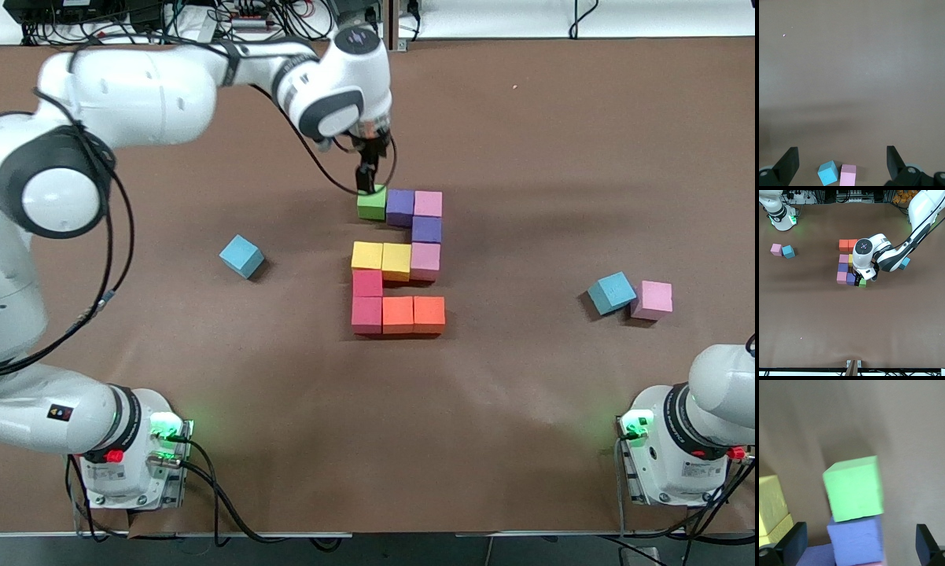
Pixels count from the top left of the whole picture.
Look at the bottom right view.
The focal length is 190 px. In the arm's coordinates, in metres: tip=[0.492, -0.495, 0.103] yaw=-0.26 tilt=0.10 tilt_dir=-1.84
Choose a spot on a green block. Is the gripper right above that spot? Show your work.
Green block: pixel (854, 488)
Spot straight below the gripper: (864, 512)
Offset right in the picture ≈ -0.009 m
Offset up in the picture ≈ 0.028 m
Picture right, in the arm's axes = (cos(yaw), sin(yaw)) = (cos(-0.26), sin(-0.26)) = (0.966, -0.257)
Picture up, in the arm's axes = (-sin(yaw), cos(yaw)) = (0.257, 0.966)
Move = offset right × picture right + offset up × picture up = -0.009 × (0.966, -0.257) + 0.028 × (0.257, 0.966) = (-0.001, 0.029) m
Target = tip + move = (0.492, -0.495) + (-0.001, 0.029) = (0.491, -0.466) m
Length of the move = √((-0.001)² + 0.029²) = 0.029 m
Lined up (within 0.02 m)? 0.029 ≥ 0.02, so no
